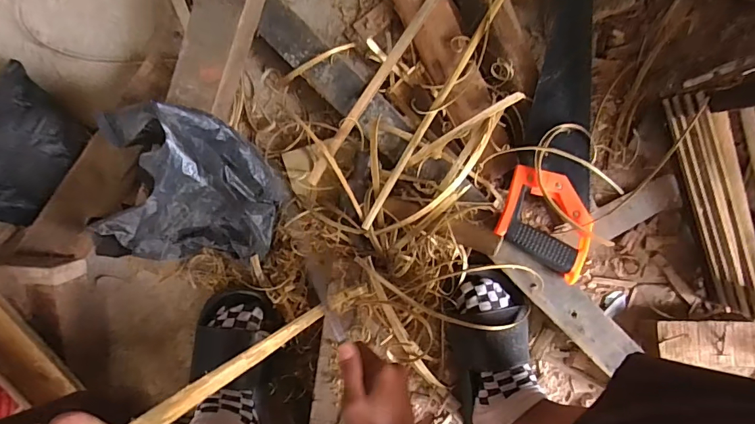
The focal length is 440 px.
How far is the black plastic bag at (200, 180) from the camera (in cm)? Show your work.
Opposite edges: (90, 224), (278, 223)
Real size ≈ 22.7 cm
Apparent size = √((278 − 90)² + (224 − 223)²) = 188 px
Distance = focal length × real size ÷ apparent size = 440 × 22.7 ÷ 188 = 53.1 cm
